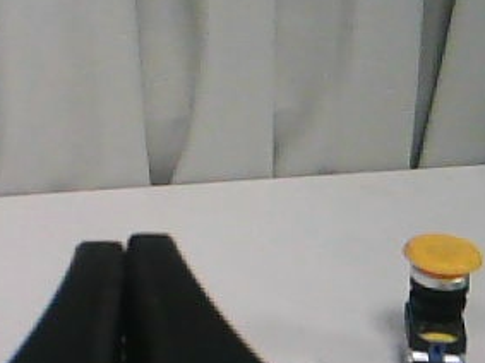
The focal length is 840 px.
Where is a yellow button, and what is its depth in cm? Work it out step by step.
Position in the image: (446, 257)
Opposite edges: (405, 255), (480, 255)
Size in the image = 480 − 405 = 75 px
Physical size ≈ 3.7 cm
Distance from the camera = focal length × physical size ÷ size in the image = 840 × 3.7 ÷ 75 = 41.4 cm
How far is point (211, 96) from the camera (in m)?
0.656
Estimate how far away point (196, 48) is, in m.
0.647
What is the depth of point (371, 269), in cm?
57.8
